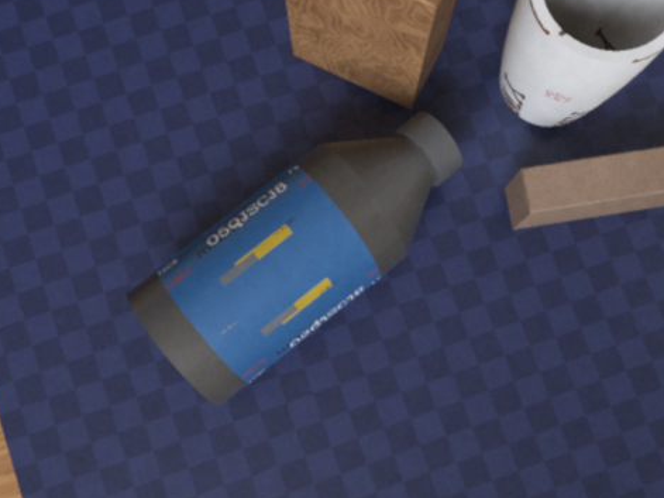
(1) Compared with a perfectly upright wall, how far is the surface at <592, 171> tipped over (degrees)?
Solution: About 90°.
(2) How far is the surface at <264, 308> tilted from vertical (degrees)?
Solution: About 62°.
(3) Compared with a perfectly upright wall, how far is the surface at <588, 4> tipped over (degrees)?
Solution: About 6°.
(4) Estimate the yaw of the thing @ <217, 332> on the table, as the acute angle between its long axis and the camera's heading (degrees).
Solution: About 55°.
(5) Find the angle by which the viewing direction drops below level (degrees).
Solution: About 78°.
